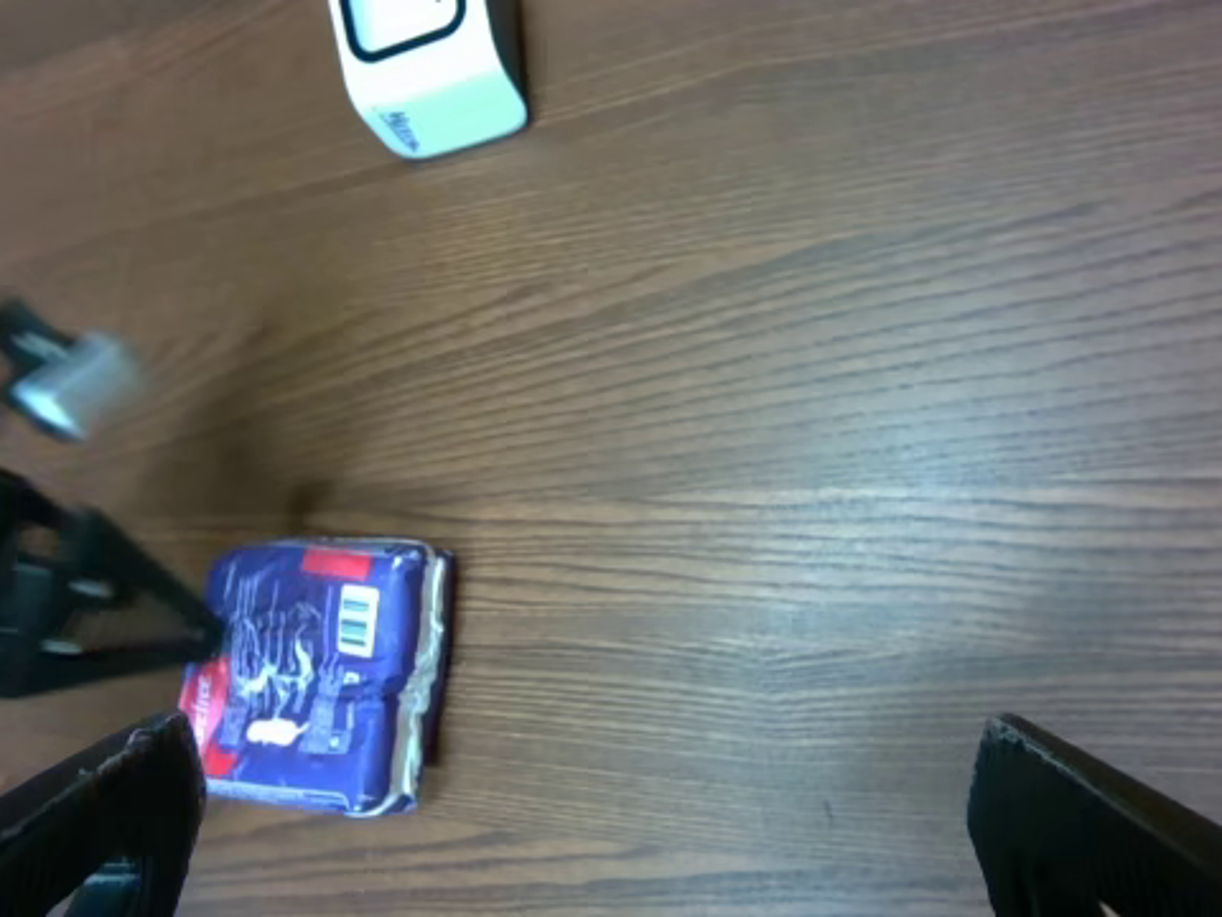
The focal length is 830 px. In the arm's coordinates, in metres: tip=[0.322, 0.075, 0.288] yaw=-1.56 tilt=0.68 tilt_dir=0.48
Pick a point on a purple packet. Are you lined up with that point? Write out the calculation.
Purple packet: at (309, 704)
Spot straight below the gripper: (814, 638)
Gap right in the image ≈ -0.235 m
Gap up in the image ≈ -0.034 m
Image right, in the arm's axes = (cos(yaw), sin(yaw)) = (cos(-1.56), sin(-1.56)) = (0.011, -1.000)
Image up, in the arm's axes = (-sin(yaw), cos(yaw)) = (1.000, 0.011)
Move = gap right · image right + gap up · image up = -0.235 · (0.011, -1.000) + (-0.034) · (1.000, 0.011) = (-0.037, 0.235) m
Target = tip + move = (0.322, 0.075) + (-0.037, 0.235) = (0.285, 0.310) m
Length of the move = √((-0.037)² + 0.235²) = 0.238 m
Lined up (within 0.02 m)? 0.238 ≥ 0.02, so no
